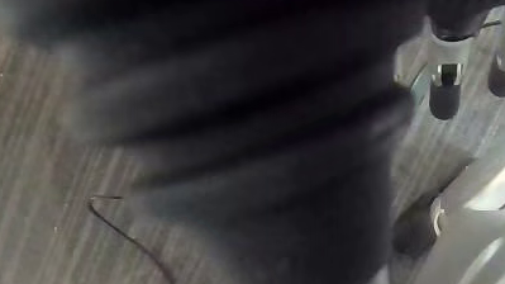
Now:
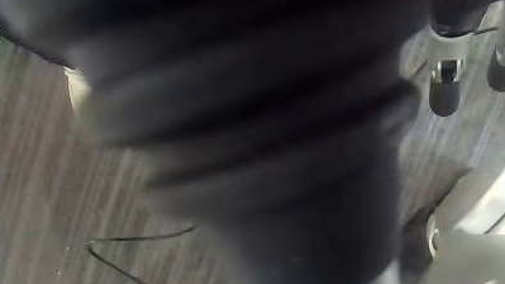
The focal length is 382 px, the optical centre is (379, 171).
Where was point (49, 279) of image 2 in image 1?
[46, 234]
